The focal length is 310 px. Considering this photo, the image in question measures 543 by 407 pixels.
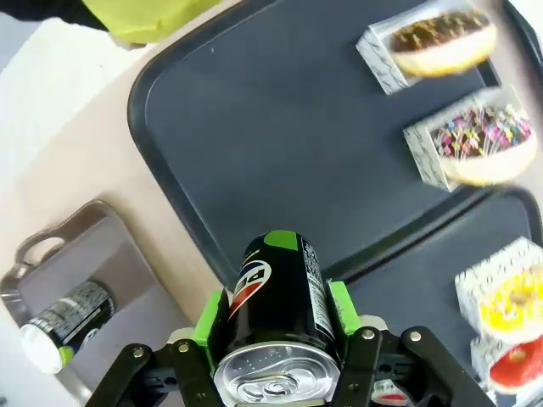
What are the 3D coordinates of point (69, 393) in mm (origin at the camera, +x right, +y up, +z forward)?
(-337, -310, 364)

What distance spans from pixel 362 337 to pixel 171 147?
0.772 feet

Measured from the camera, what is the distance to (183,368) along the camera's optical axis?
0.101 m

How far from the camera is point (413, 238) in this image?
0.280 meters

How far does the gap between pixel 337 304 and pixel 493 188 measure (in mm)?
247

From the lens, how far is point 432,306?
29.6cm

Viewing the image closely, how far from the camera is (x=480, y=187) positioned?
26.4 centimetres

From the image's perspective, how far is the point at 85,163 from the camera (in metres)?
0.285

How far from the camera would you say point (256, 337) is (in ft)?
0.357

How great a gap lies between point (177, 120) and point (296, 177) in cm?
12.2

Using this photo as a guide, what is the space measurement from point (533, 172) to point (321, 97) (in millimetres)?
260

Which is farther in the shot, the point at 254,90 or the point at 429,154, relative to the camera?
the point at 254,90

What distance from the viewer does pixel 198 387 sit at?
3.65 inches

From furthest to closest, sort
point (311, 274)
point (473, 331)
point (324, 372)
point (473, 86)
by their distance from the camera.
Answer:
point (473, 331) > point (473, 86) > point (311, 274) > point (324, 372)

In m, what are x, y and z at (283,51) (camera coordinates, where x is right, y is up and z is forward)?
(0.011, 0.140, 0.252)

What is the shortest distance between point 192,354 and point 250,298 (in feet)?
0.128

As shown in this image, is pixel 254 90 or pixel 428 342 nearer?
pixel 428 342

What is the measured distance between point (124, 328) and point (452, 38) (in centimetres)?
42.3

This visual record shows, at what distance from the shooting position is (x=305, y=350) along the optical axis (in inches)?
4.08

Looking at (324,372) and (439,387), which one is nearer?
(439,387)

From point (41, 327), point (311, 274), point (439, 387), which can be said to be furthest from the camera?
point (41, 327)

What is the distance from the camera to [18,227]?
308 mm

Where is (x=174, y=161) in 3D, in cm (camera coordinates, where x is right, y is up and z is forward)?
(-9.1, 4.3, 27.8)
